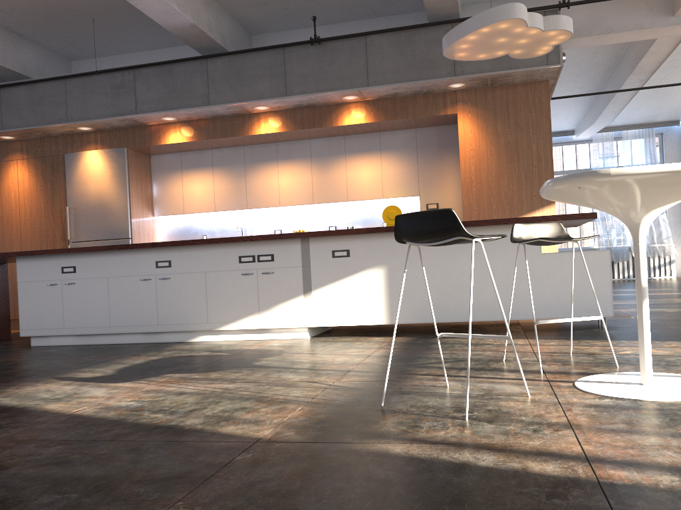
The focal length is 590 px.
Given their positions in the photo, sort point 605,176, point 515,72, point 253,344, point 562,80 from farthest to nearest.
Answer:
point 562,80 → point 515,72 → point 253,344 → point 605,176

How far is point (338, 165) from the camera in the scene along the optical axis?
26.2ft

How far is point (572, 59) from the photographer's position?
9932mm

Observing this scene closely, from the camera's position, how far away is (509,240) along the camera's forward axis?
496 centimetres

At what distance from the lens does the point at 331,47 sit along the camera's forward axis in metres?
6.94

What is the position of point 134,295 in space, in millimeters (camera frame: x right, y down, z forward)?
(-2228, 264, 5682)

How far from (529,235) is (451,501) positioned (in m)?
2.30

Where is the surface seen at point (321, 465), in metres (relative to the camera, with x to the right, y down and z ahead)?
(-0.14, 0.61, 1.81)

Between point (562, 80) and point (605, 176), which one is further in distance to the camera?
point (562, 80)

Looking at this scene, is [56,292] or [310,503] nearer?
[310,503]

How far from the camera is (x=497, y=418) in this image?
225 cm

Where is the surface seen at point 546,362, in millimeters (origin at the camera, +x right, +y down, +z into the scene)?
(1054, 553, 3420)

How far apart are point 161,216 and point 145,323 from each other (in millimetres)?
3357

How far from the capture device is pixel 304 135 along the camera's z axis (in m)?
7.83

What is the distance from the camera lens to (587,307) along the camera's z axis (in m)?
4.83

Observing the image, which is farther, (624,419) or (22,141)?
(22,141)

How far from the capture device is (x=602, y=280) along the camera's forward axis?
4.81 meters

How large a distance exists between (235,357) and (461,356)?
1663mm

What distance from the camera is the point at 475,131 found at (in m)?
7.07

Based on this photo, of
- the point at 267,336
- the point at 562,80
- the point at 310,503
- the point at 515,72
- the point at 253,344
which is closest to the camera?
the point at 310,503

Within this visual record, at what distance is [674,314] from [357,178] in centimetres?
416

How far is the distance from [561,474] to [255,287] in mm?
4123

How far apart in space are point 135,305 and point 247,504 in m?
4.58
